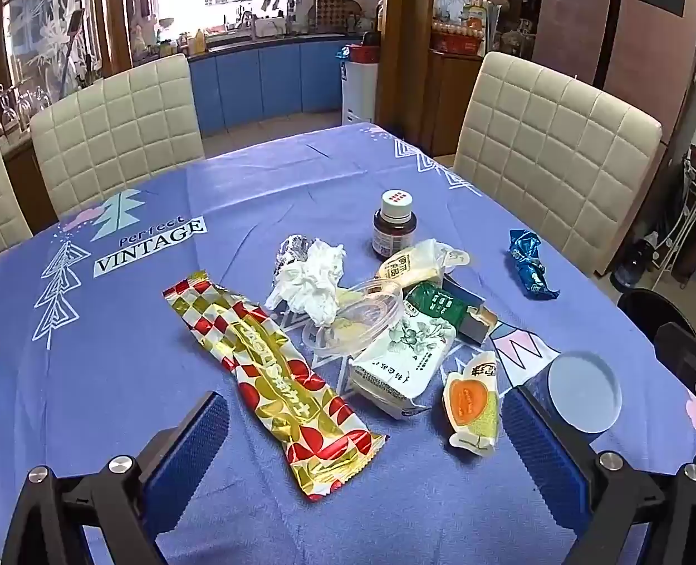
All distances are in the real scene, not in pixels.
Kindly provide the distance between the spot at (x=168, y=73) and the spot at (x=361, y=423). 0.765 metres
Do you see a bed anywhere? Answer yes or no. No
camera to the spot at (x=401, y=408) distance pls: 0.218 metres
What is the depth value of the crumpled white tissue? 0.289 metres
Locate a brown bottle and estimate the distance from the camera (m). (x=393, y=228), 0.335 metres
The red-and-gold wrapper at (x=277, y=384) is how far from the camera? 0.242 metres
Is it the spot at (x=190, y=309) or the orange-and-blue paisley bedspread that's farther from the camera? Not in the image
